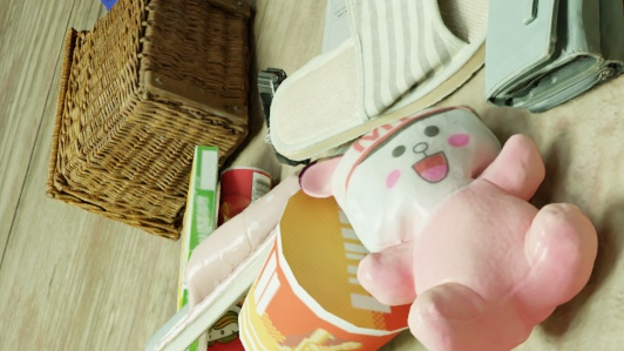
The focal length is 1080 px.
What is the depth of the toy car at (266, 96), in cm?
99.1
